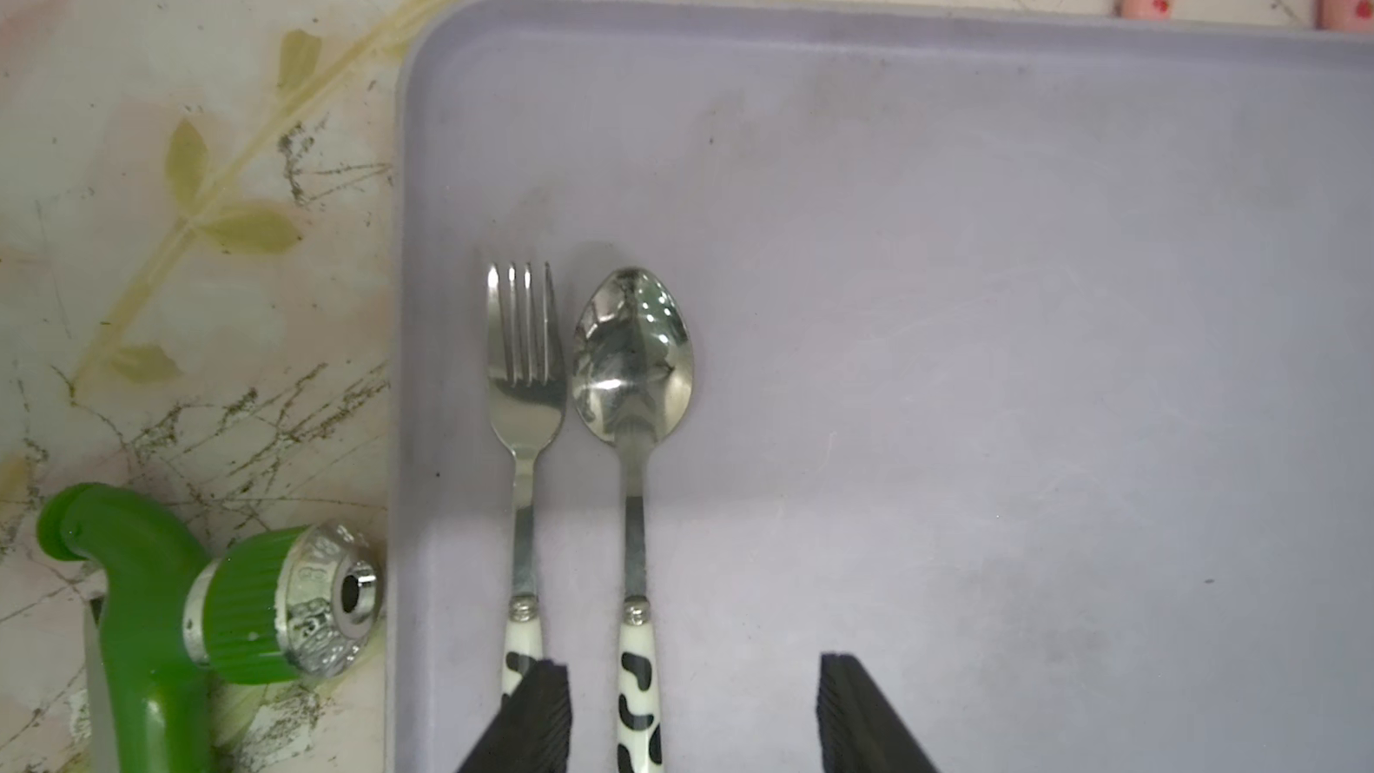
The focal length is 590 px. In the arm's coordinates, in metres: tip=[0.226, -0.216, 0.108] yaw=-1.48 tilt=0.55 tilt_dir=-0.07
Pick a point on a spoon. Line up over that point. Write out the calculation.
Spoon: pixel (631, 349)
Where the gripper would land: (666, 553)
Offset right in the picture ≈ -0.012 m
Offset up in the picture ≈ 0.059 m
Picture right, in the arm's axes = (cos(yaw), sin(yaw)) = (cos(-1.48), sin(-1.48)) = (0.091, -0.996)
Picture up, in the arm's axes = (-sin(yaw), cos(yaw)) = (0.996, 0.091)
Move = offset right × picture right + offset up × picture up = -0.012 × (0.091, -0.996) + 0.059 × (0.996, 0.091) = (0.058, 0.017) m
Target = tip + move = (0.226, -0.216) + (0.058, 0.017) = (0.284, -0.199) m
Length of the move = √(0.058² + 0.017²) = 0.060 m
Already lined up (within 0.02 m)? 0.060 ≥ 0.02, so no
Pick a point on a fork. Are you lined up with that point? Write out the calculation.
Fork: pixel (522, 342)
Where the gripper would land: (666, 553)
Offset right in the picture ≈ -0.046 m
Offset up in the picture ≈ 0.062 m
Picture right, in the arm's axes = (cos(yaw), sin(yaw)) = (cos(-1.48), sin(-1.48)) = (0.091, -0.996)
Picture up, in the arm's axes = (-sin(yaw), cos(yaw)) = (0.996, 0.091)
Move = offset right × picture right + offset up × picture up = -0.046 × (0.091, -0.996) + 0.062 × (0.996, 0.091) = (0.058, 0.051) m
Target = tip + move = (0.226, -0.216) + (0.058, 0.051) = (0.284, -0.165) m
Length of the move = √(0.058² + 0.051²) = 0.077 m
Lined up (within 0.02 m)? 0.077 ≥ 0.02, so no
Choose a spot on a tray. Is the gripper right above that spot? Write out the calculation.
Tray: pixel (1089, 451)
Where the gripper would land: (666, 553)
Offset right in the picture ≈ 0.146 m
Offset up in the picture ≈ 0.029 m
Picture right, in the arm's axes = (cos(yaw), sin(yaw)) = (cos(-1.48), sin(-1.48)) = (0.091, -0.996)
Picture up, in the arm's axes = (-sin(yaw), cos(yaw)) = (0.996, 0.091)
Move = offset right × picture right + offset up × picture up = 0.146 × (0.091, -0.996) + 0.029 × (0.996, 0.091) = (0.042, -0.143) m
Target = tip + move = (0.226, -0.216) + (0.042, -0.143) = (0.268, -0.359) m
Length of the move = √(0.042² + (-0.143)²) = 0.149 m
Lined up (within 0.02 m)? 0.149 ≥ 0.02, so no
